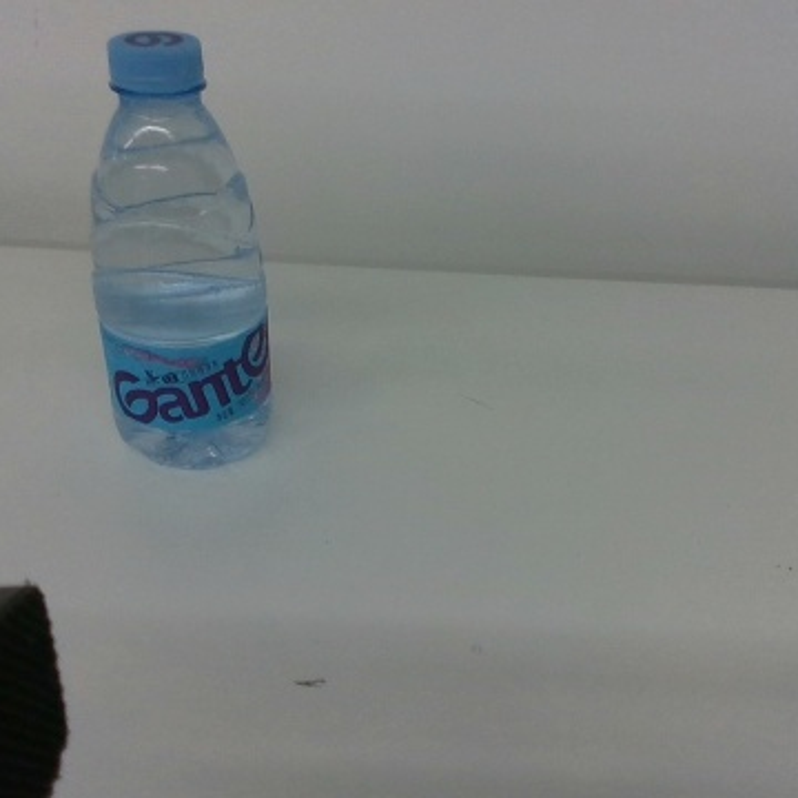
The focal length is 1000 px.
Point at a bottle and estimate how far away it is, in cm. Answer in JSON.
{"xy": [178, 275], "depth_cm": 36.8}
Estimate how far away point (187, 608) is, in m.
0.35
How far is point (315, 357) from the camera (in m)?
0.50
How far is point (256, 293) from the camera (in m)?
0.39
